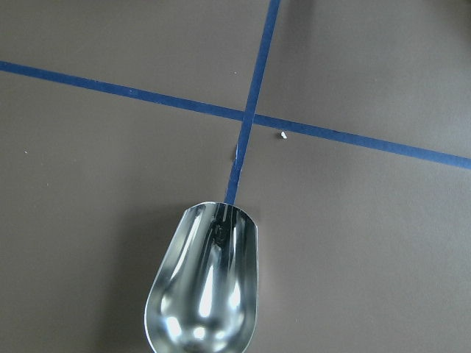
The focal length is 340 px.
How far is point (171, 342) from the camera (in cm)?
30.3
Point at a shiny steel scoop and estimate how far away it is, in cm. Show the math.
Pixel: (202, 301)
Endpoints: (155, 277), (257, 277)
Size in pixels = 257 - 155 = 102 px
True size ~ 9.3 cm
Distance = focal length * true size / size in pixels = 340 * 9.3 / 102 = 31.0 cm
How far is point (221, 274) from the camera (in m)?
0.316
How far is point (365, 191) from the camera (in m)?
0.334
